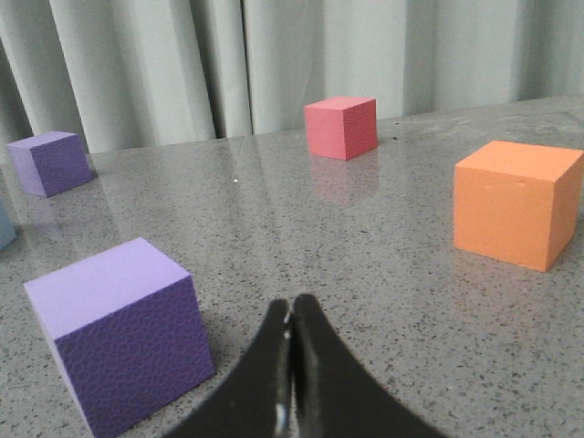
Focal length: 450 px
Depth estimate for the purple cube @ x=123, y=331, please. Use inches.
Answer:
Somewhere near 7.6 inches.
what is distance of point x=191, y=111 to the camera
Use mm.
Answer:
668 millimeters, roughly.
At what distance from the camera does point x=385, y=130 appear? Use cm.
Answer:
The depth is 62.2 centimeters.
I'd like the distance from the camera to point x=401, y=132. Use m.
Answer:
0.599 meters from the camera.
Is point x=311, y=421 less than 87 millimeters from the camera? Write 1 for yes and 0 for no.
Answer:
1
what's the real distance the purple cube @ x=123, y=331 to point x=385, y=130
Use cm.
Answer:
Straight line: 50.1 centimeters.
